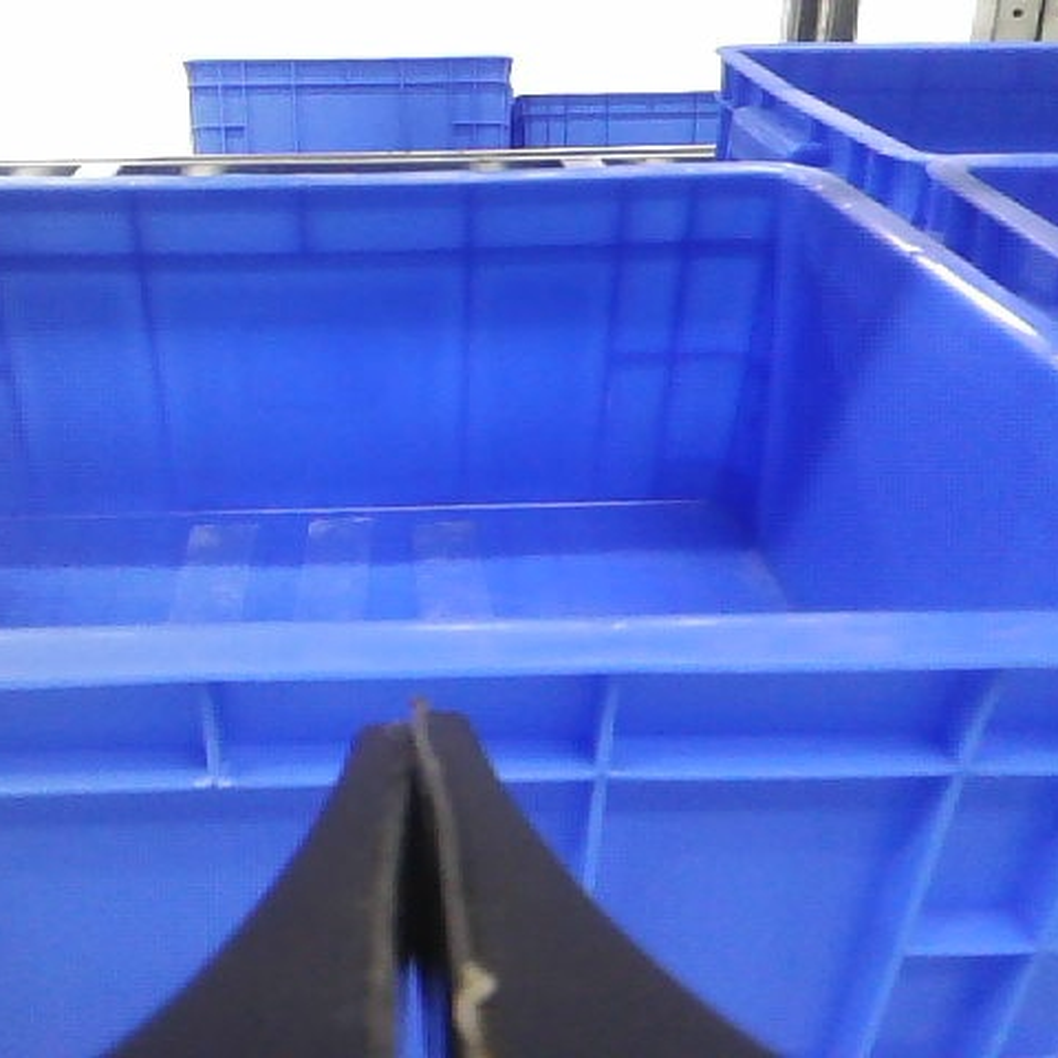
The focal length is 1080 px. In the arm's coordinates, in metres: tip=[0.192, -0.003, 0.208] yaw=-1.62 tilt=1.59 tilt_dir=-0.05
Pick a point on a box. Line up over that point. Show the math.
Box: at (355, 655)
Where the gripper would land: (423, 951)
Gap right in the picture: about -0.010 m
Gap up in the picture: about 0.060 m
Picture right, in the arm's axes = (cos(yaw), sin(yaw)) = (cos(-1.62), sin(-1.62)) = (-0.049, -0.999)
Picture up, in the arm's axes = (-sin(yaw), cos(yaw)) = (0.999, -0.049)
Move = gap right * picture right + gap up * picture up = -0.010 * (-0.049, -0.999) + 0.060 * (0.999, -0.049) = (0.060, 0.007) m
Goal = tip + move = (0.192, -0.003) + (0.060, 0.007) = (0.252, 0.004) m
Distance to move = sqrt(0.060^2 + 0.007^2) = 0.060 m
Lined up before moving (within 0.02 m)? 0.060 >= 0.02, so no
